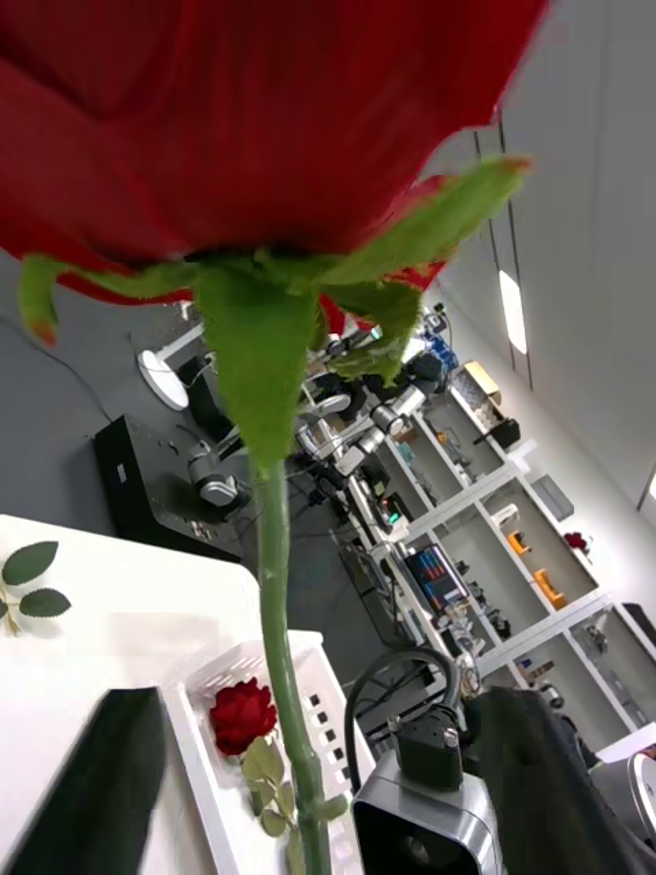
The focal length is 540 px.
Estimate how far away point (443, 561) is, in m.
3.119
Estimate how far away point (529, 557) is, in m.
5.121
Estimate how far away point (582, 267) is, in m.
3.965
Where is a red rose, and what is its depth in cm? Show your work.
Pixel: (235, 718)
Edge pixels: (233, 686), (250, 742)
Size in pixels = sqrt((250 - 233)^2 + (742 - 686)^2) = 59 px
Actual size ≈ 6.6 cm
Distance from the camera = focal length * actual size / size in pixels = 540 * 6.6 / 59 = 60.4 cm
